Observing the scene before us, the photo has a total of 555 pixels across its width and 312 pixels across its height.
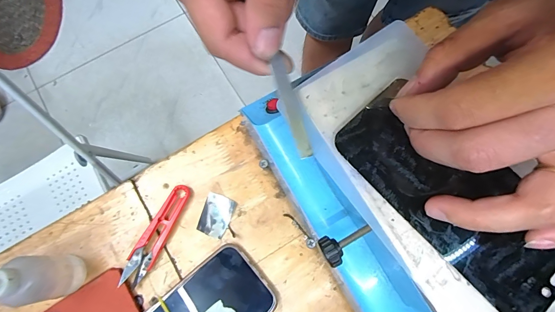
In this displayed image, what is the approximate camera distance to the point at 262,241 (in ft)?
1.009

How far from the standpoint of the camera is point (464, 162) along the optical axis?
0.148 meters

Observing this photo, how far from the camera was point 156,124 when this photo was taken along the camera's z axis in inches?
41.80

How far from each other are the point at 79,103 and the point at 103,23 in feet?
1.064

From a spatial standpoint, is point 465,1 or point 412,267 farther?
point 465,1

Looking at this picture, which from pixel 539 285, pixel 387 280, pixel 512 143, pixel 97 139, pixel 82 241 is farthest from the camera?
pixel 97 139

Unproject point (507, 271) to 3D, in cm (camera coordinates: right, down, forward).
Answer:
(12.4, 6.2, 17.0)

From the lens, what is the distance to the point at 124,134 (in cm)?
105.2

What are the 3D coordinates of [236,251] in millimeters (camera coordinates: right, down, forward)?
(-38, 89, 294)

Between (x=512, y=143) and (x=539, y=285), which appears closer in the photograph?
(x=512, y=143)

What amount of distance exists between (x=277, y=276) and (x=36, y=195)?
55.2cm

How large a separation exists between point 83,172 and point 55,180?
55 millimetres

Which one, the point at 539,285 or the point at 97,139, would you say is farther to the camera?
the point at 97,139

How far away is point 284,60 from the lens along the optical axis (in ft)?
0.617

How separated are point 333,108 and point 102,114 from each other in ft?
3.527

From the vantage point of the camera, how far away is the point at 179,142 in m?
1.061

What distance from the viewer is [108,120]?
1062 millimetres

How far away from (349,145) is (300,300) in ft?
0.577

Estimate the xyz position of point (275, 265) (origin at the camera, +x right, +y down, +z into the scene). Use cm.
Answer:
(-0.2, 10.4, 30.1)

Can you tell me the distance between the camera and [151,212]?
31.5 centimetres

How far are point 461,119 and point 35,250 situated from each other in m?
0.367

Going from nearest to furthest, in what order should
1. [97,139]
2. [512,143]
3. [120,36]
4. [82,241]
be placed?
[512,143] < [82,241] < [97,139] < [120,36]

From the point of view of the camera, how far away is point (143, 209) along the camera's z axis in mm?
316
